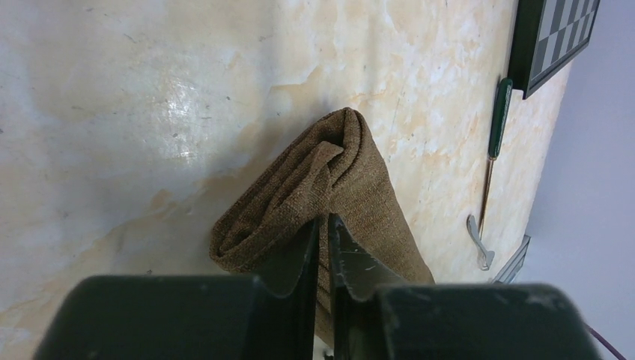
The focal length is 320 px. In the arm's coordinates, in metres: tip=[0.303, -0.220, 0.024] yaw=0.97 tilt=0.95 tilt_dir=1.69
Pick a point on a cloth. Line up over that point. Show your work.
Cloth: pixel (325, 178)
Where the gripper would land: (305, 214)
Error right in the picture ≈ -0.008 m, after correcting for the viewing angle (in raw pixels, the point is right of the landing spot)
Error up in the picture ≈ 0.025 m
Picture right, in the arm's axes = (cos(yaw), sin(yaw)) = (cos(0.97), sin(0.97)) = (0.565, 0.825)
Picture up, in the arm's axes = (-sin(yaw), cos(yaw)) = (-0.825, 0.565)
Move = error right · picture right + error up · picture up = -0.008 · (0.565, 0.825) + 0.025 · (-0.825, 0.565) = (-0.025, 0.008) m
Goal = tip + move = (0.303, -0.220) + (-0.025, 0.008) = (0.278, -0.212) m
Distance to move = √((-0.025)² + 0.008²) = 0.026 m
Already lined up (within 0.02 m)? 0.026 ≥ 0.02, so no
